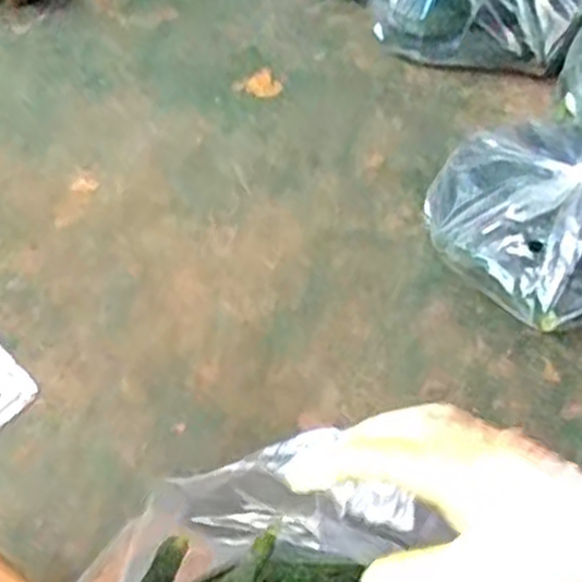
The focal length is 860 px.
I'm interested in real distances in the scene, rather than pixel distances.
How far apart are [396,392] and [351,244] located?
252 millimetres

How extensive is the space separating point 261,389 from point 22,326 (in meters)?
0.327

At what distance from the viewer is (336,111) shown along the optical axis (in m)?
1.342

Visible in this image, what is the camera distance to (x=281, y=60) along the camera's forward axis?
56.61 inches

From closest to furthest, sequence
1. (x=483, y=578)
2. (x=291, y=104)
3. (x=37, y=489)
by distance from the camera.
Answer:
(x=483, y=578)
(x=37, y=489)
(x=291, y=104)

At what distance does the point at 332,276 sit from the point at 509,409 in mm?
286

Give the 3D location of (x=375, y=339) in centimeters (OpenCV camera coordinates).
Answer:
(10.2, 5.9, 103.8)

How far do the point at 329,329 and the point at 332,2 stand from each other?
0.671 metres

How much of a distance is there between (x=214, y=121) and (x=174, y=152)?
0.085 metres

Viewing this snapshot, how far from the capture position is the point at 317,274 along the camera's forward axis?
44.17 inches

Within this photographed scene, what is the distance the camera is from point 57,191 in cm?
127.8

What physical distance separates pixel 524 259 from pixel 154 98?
0.715 meters

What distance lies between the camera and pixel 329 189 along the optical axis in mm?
1258

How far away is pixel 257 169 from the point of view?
129.2 cm

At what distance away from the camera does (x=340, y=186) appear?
125.4 cm

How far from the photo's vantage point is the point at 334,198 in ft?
4.077

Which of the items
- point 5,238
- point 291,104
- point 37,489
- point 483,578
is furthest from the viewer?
point 291,104

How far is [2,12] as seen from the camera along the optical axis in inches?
62.49

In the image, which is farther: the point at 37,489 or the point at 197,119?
the point at 197,119

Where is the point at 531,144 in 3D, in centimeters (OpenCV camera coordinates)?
(29.2, -17.5, 106.0)

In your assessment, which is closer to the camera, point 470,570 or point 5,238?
point 470,570

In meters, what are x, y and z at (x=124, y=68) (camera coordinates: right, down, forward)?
(-0.263, -0.351, 1.459)

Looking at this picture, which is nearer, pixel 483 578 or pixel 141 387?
pixel 483 578
